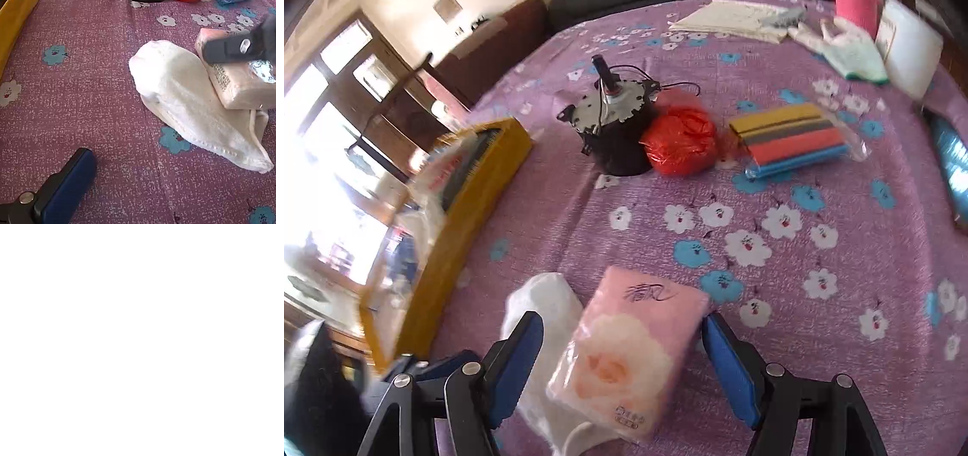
Input: Give me the depth of the surface at <270, 184>.
Output: The surface at <270, 184> lies at roughly 0.119m from the camera.
Input: Compared with the pack near <249, 82>, is the surface at <162, 13> farther from the camera? Return a boolean.
Output: True
Input: How far are the cloth near <189, 97> and the pack near <249, 82> from each other?
Output: Straight-line distance, the cloth near <189, 97> to the pack near <249, 82>: 0.039m.
Input: What's the as-the-crow-flies distance from the surface at <149, 10> to the surface at <220, 104>?
Output: As the crow flies, the surface at <149, 10> to the surface at <220, 104> is 0.138m.
Input: Give the depth of the cloth near <189, 97> relative to the camera.
Output: From where the picture was taken, the cloth near <189, 97> is about 0.124m away.
